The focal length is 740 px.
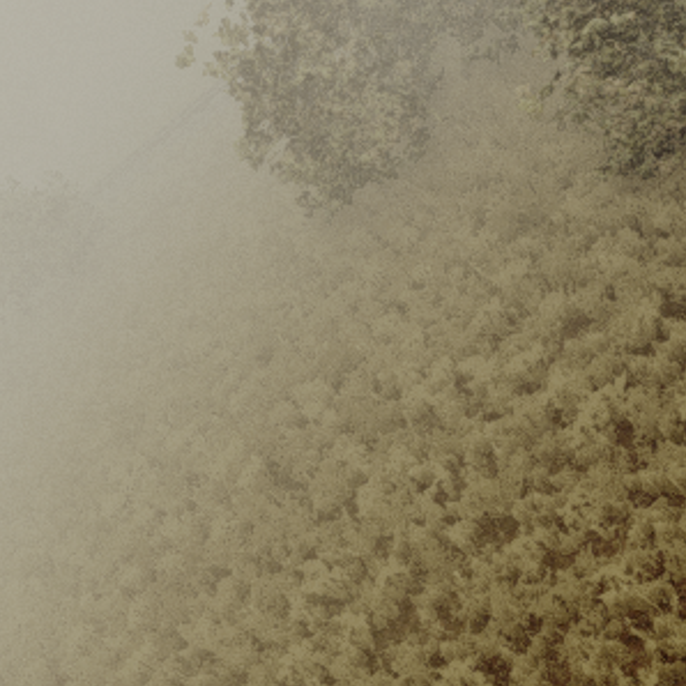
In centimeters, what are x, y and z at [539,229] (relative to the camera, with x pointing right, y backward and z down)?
(309, -1269, -171)

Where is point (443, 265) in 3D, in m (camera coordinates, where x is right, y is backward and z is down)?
(1.73, -13.91, -1.27)

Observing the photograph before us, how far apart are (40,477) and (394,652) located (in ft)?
43.8

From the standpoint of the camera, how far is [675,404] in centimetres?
882

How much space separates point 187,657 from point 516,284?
25.9 ft

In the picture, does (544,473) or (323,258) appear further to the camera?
(323,258)

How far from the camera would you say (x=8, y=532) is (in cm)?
1709

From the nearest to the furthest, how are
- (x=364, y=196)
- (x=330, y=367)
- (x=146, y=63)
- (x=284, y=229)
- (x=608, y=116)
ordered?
(x=608, y=116)
(x=330, y=367)
(x=364, y=196)
(x=284, y=229)
(x=146, y=63)

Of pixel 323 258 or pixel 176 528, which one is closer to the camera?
pixel 176 528

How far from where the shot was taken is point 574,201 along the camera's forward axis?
1243cm

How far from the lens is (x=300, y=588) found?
10006 mm

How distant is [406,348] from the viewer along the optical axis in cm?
1302

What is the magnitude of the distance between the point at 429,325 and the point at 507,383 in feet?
8.70

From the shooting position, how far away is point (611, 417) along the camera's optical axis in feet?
30.7

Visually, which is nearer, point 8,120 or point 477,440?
point 477,440

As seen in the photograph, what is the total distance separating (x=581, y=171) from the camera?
45.5 feet

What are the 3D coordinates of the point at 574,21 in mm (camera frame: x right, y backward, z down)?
(2607, -9577, -3601)

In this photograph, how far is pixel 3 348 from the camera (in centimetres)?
3017

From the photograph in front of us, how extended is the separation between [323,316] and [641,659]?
30.2 ft

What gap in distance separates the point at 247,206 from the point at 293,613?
51.5ft

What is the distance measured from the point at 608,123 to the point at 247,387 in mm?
7795

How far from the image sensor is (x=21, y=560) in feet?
47.6

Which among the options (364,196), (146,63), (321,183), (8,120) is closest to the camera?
(321,183)
